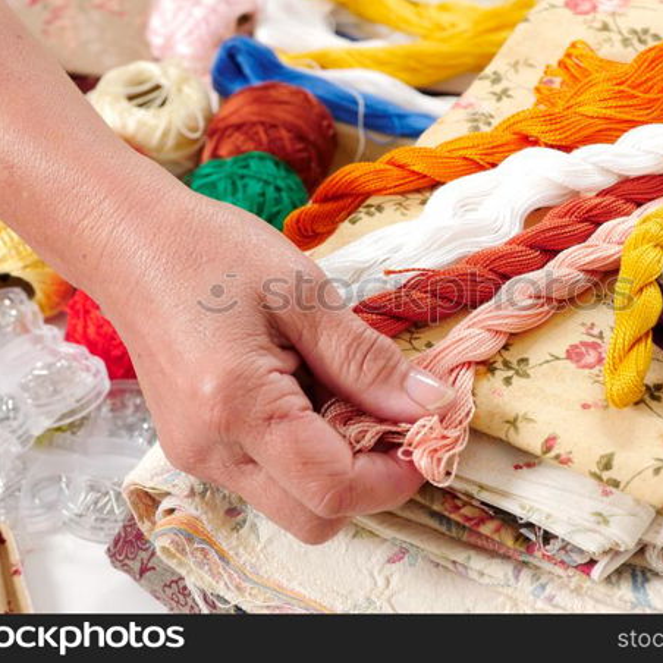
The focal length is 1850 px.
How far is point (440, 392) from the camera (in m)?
0.535
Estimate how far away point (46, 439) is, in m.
0.714
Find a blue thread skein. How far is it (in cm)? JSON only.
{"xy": [336, 99], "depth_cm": 79.2}
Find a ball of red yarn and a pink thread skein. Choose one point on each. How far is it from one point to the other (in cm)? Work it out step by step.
Ball of red yarn: pixel (275, 129), depth ≈ 76.2 cm
Pink thread skein: pixel (481, 346), depth ≈ 55.6 cm
Difference across the image ≈ 11.5 cm
Depth difference = 76.2 - 55.6 = 20.6 cm
Straight-line distance = √(difference across the image² + depth difference²) = √(11.5² + 20.6²) = 23.6 cm
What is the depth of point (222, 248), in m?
0.532
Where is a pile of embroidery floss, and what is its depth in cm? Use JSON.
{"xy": [558, 119], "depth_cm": 61.9}
